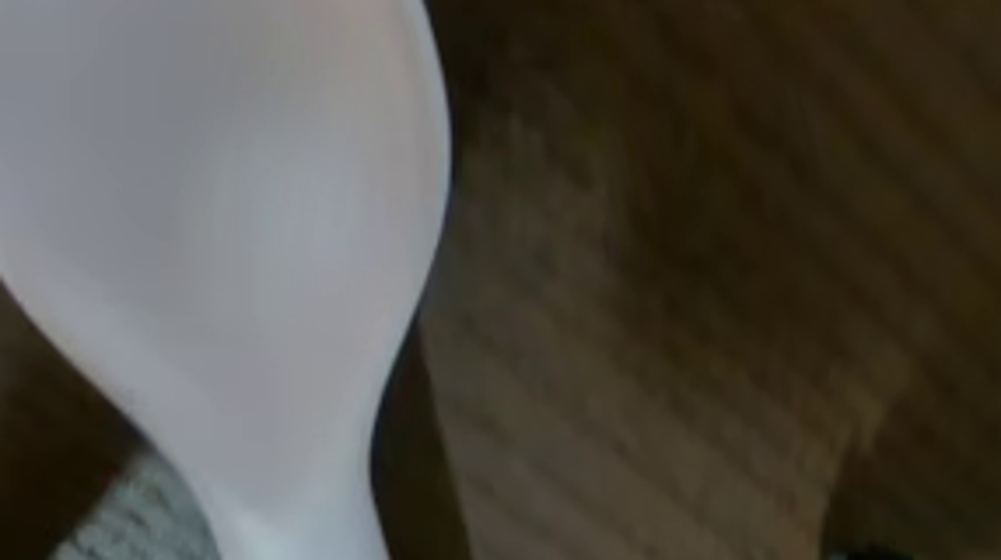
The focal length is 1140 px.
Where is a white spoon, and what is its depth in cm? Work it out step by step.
Position in the image: (176, 43)
Opposite edges: (8, 283), (444, 167)
Apparent size = sqrt((444 - 8)^2 + (283 - 167)^2) = 451 px
Real size ≈ 3.1 cm
Depth = focal length * real size / apparent size = 1140 * 3.1 / 451 = 7.8 cm
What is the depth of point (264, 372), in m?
0.081
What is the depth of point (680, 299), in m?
0.088
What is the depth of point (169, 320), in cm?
7.9
